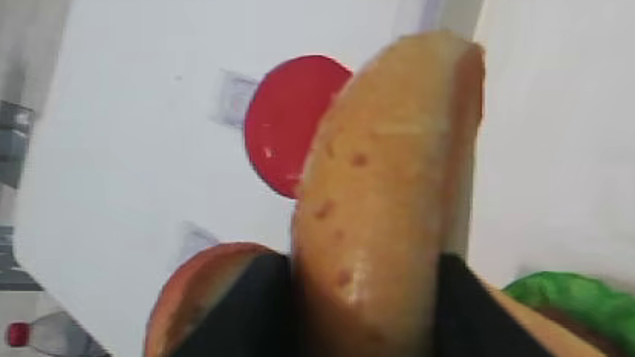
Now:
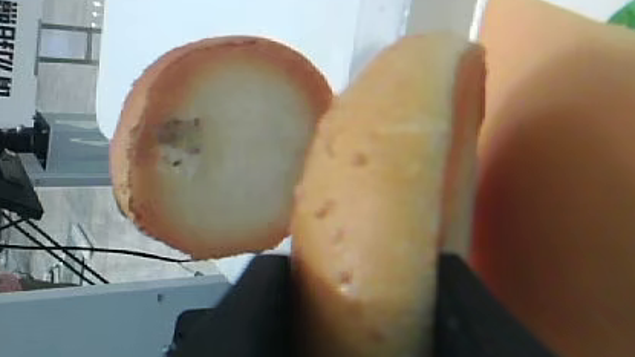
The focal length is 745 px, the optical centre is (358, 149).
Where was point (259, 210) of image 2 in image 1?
out of view
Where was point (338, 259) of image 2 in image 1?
moved
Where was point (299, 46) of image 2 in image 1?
[258, 233]
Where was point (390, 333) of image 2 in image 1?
moved
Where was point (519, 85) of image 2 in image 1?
hidden
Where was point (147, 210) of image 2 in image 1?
out of view
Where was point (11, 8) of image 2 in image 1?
out of view
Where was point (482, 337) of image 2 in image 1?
on the gripper
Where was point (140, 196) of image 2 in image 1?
out of view
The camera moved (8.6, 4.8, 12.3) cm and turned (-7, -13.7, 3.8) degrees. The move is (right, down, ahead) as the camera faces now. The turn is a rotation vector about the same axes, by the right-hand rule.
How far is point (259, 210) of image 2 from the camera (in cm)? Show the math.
In image 1: out of view, so can't triangulate
Depth ≈ 31.1 cm
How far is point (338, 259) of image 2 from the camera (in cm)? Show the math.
In image 1: it moved, so can't triangulate
Depth ≈ 10.5 cm
